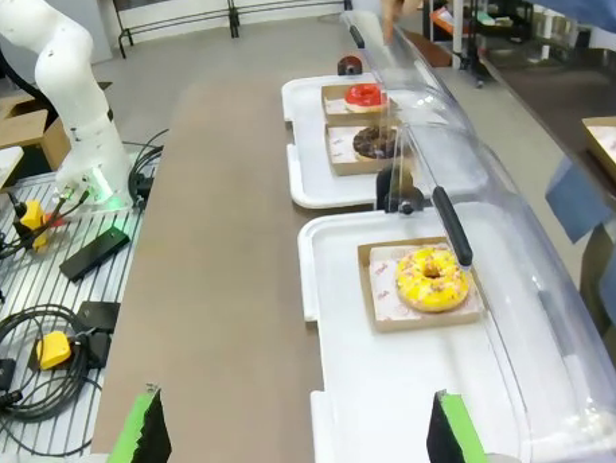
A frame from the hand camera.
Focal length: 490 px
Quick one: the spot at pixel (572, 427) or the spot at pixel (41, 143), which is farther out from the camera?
The spot at pixel (41, 143).
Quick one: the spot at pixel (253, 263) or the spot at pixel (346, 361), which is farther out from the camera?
The spot at pixel (253, 263).
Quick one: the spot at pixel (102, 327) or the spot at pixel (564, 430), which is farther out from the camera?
The spot at pixel (102, 327).
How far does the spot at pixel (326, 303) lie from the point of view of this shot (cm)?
59.9 cm.
